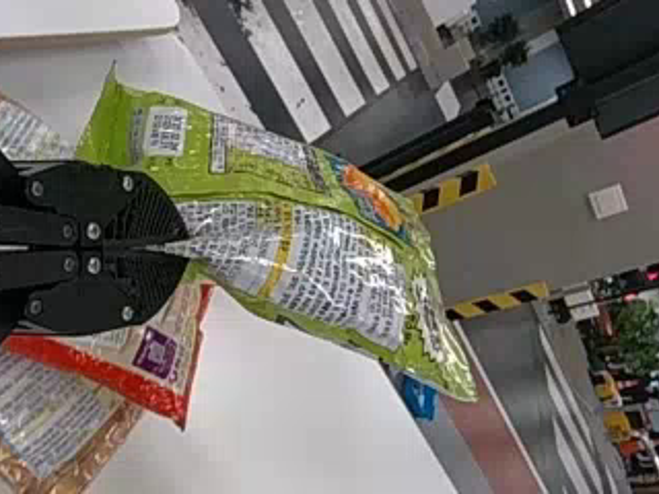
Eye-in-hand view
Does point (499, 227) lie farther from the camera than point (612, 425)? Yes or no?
no
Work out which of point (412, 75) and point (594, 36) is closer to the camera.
point (594, 36)
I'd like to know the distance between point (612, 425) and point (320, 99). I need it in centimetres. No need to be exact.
912
